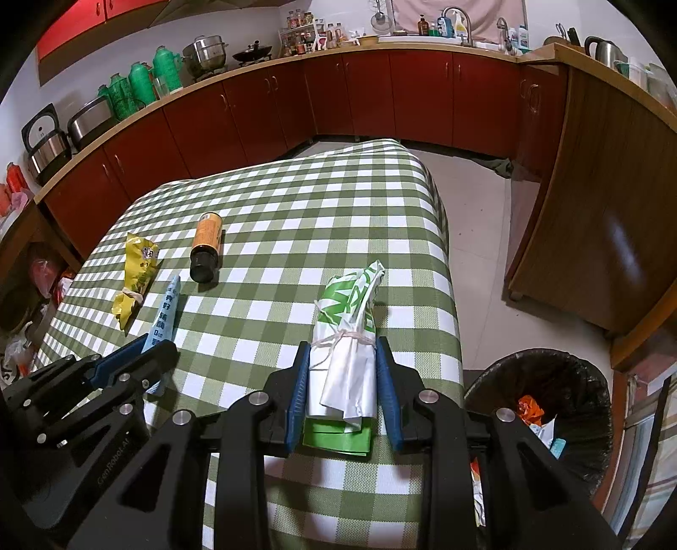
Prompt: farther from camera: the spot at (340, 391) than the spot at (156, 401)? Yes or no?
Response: no

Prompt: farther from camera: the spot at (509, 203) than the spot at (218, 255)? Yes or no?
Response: yes

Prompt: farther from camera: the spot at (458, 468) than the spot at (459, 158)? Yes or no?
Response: no

